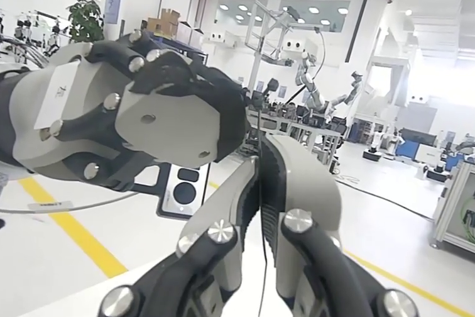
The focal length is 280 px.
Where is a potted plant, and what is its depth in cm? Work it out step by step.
Pixel: (85, 12)
Opposite edges: (70, 21), (102, 19)
Size in the image = sqrt((102 - 70)^2 + (21 - 19)^2) = 32 px
Actual size: about 52.0 cm
Depth = focal length * actual size / size in the image = 280 * 52.0 / 32 = 455.0 cm
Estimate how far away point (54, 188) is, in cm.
208.4
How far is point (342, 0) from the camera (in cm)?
655.2
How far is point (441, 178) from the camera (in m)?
5.842
